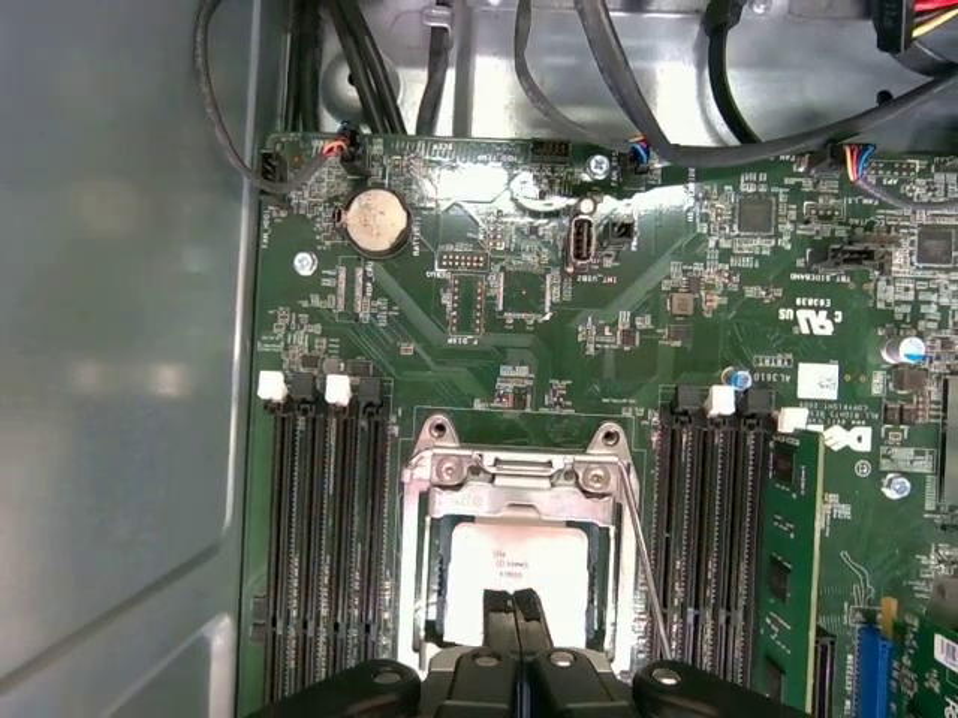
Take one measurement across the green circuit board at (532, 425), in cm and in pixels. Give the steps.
True span ≈ 22.5 cm
Edge pixels: (251, 425), (942, 427)
Apparent span = √((942 - 251)² + (427 - 425)²) = 691 px
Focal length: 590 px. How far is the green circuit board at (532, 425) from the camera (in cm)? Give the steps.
Distance = focal length × true span / apparent span = 590 × 22.5 / 691 = 19.2 cm
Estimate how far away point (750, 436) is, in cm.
18.5
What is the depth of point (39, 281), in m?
0.107
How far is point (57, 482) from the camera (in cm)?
11.3
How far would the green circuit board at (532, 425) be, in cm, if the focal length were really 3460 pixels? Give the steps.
Distance = focal length × true span / apparent span = 3460 × 22.5 / 691 = 112.7 cm
